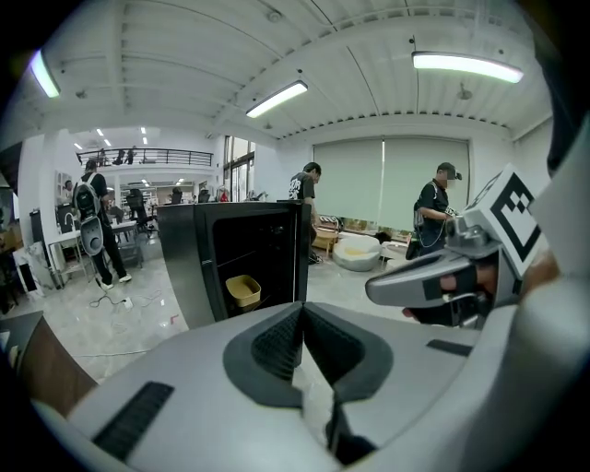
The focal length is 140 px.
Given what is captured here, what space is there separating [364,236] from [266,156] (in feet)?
12.237

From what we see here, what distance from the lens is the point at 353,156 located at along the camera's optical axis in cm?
277.9

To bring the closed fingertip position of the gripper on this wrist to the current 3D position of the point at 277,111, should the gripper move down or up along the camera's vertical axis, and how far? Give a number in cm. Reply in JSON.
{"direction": "up", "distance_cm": 256.0}

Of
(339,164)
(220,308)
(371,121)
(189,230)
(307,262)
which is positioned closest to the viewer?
(189,230)

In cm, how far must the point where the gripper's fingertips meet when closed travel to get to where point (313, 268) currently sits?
221.0

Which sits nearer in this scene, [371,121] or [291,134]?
[371,121]

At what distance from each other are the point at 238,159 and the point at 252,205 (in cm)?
656.7

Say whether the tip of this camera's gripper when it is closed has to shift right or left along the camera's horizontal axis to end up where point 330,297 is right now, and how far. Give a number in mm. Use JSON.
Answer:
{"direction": "right", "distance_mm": 386}

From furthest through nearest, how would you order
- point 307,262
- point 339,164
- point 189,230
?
point 339,164 > point 307,262 > point 189,230

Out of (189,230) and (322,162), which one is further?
(322,162)

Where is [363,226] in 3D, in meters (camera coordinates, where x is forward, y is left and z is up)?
(3.034, -1.534, 0.220)

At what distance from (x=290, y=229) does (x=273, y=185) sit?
3914 mm

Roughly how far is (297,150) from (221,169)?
489.8cm

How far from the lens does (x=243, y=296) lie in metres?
0.519

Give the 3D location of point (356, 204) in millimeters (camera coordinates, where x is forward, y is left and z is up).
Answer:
(2962, -1331, 714)

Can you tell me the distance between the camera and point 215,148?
5.960 metres

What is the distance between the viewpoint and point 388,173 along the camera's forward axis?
2.449 meters

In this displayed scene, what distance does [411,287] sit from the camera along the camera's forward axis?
0.101 m

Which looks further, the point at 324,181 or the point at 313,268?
the point at 324,181

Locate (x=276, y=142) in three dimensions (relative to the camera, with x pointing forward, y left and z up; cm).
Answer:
(364.5, 61.8, 276.1)

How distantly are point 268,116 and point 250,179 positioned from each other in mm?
3054

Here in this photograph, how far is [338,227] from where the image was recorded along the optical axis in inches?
116.43

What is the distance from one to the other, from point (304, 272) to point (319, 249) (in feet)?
8.032

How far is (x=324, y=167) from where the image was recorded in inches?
127.42

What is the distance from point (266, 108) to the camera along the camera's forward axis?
66.27 inches

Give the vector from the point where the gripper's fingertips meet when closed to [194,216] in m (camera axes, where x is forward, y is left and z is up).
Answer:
(0.100, 0.187, 0.088)

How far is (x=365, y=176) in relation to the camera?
8.943 feet
